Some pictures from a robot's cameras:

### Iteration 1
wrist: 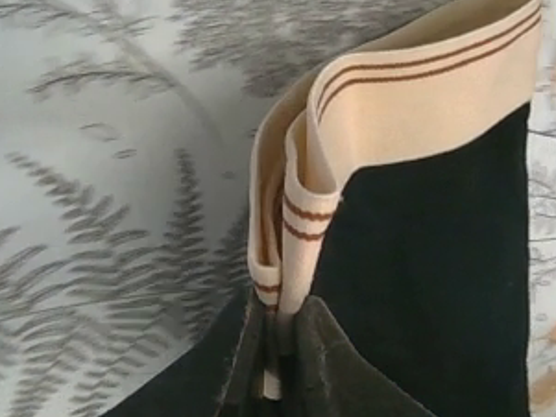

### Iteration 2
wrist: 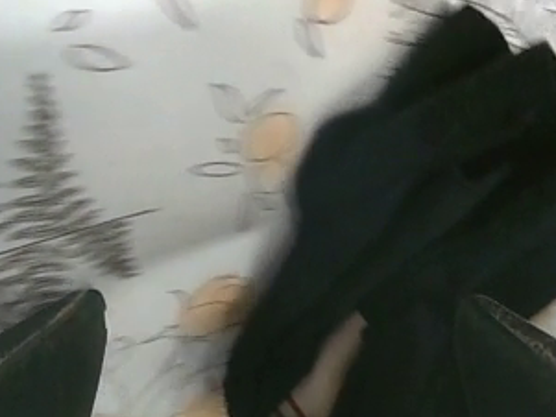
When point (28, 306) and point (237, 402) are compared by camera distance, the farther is point (237, 402).
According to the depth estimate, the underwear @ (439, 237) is 6.6 in from the camera.
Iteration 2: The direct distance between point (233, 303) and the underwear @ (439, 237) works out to 2.0 in.
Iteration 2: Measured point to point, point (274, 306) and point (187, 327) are 0.8 in apart.
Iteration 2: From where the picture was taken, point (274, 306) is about 6.7 in away.
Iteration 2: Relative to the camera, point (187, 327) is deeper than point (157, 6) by 1.7 in.
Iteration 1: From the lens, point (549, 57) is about 9.3 in away.
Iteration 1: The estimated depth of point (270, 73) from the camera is 7.8 in.
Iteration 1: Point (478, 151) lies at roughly 9.7 in from the camera.
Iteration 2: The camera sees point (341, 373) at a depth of 7.1 in.
